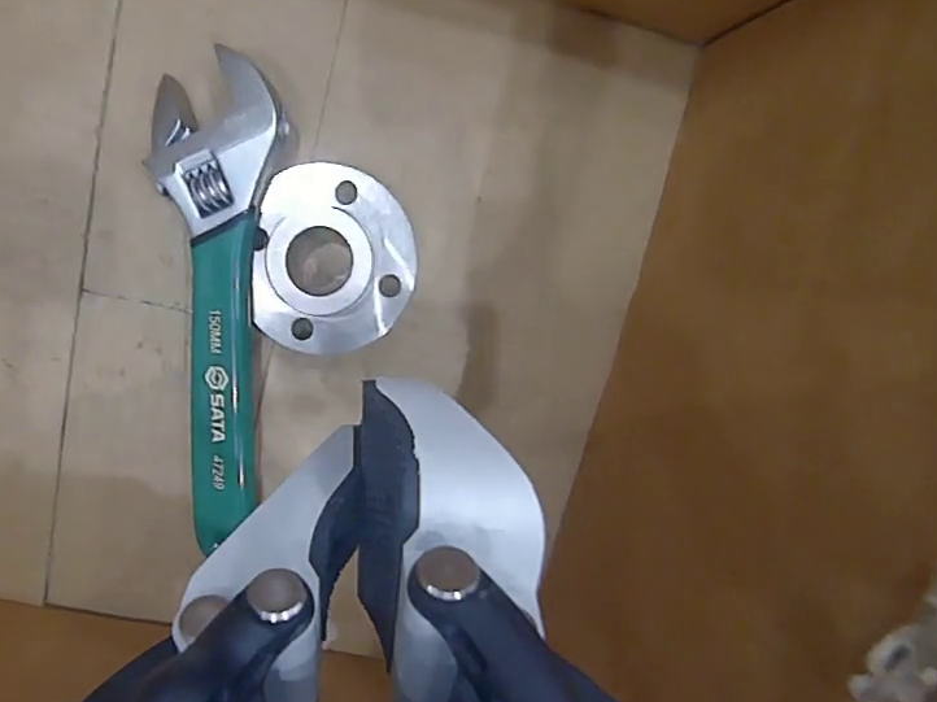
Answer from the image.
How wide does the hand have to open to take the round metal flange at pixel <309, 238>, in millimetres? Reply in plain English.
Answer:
From the image, the width of the round metal flange at pixel <309, 238> is estimated at 47 mm.
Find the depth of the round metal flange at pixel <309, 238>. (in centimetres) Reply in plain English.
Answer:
The round metal flange at pixel <309, 238> lies at roughly 17.7 cm from the camera.
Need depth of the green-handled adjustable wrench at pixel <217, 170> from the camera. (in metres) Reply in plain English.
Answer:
Seen from the camera, the green-handled adjustable wrench at pixel <217, 170> lies at a depth of 0.171 m.
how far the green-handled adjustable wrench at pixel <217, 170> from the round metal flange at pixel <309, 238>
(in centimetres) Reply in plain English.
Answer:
The distance of the green-handled adjustable wrench at pixel <217, 170> from the round metal flange at pixel <309, 238> is about 3.1 cm.
